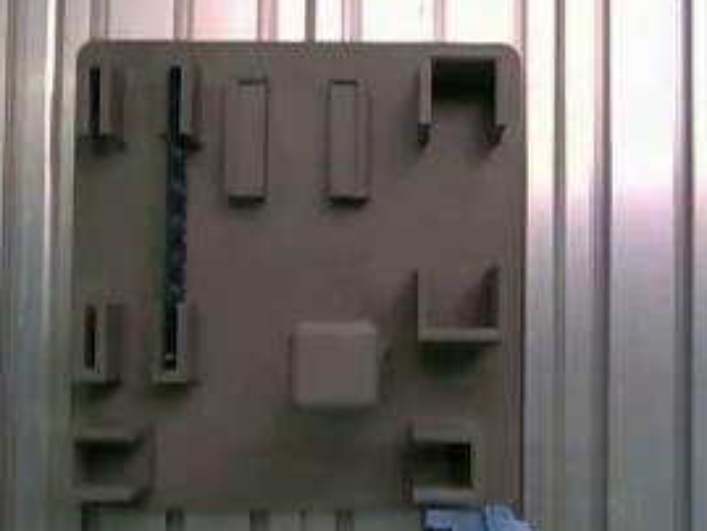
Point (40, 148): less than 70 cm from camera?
Yes.
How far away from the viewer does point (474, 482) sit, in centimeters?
Maybe 43.6 cm.
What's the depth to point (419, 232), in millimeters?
About 481 mm.
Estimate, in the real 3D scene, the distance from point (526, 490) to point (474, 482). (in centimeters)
Estimated: 5.1 cm.
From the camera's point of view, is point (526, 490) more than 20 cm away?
Yes.
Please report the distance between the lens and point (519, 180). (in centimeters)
Roughly 48.3 cm.
